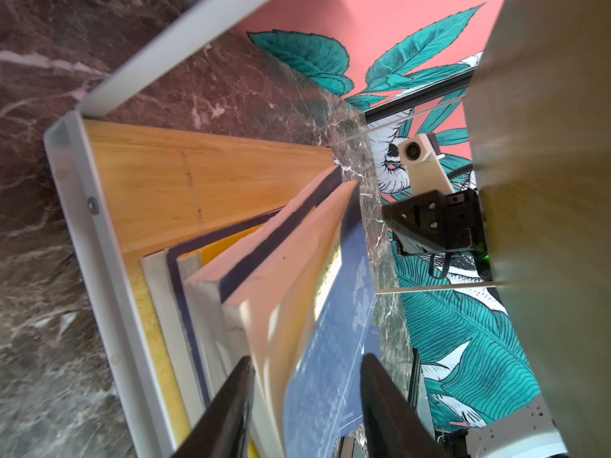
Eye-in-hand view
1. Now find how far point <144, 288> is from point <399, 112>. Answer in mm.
790 mm.
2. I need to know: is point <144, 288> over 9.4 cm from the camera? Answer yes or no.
Yes.
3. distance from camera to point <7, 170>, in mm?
114 mm.
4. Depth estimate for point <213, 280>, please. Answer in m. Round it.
0.10 m.
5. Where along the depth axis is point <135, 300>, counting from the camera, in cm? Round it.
12 cm.
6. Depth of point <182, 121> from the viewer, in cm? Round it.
20 cm.
